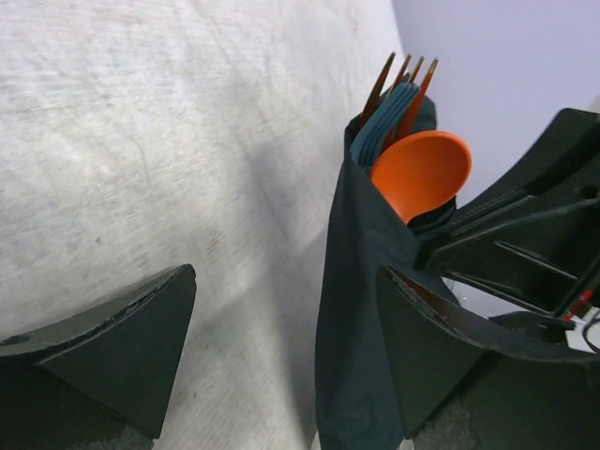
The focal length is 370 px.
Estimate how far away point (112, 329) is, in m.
0.084
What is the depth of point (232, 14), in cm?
21.0
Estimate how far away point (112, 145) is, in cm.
13.6
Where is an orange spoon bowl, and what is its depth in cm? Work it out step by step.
Location: (424, 169)
Edge pixels: (386, 198), (463, 140)
Size in pixels = √((463 - 386)² + (198 - 140)²) = 96 px
True size ≈ 3.7 cm
Depth = focal length × true size / size in pixels = 370 × 3.7 / 96 = 14.3 cm
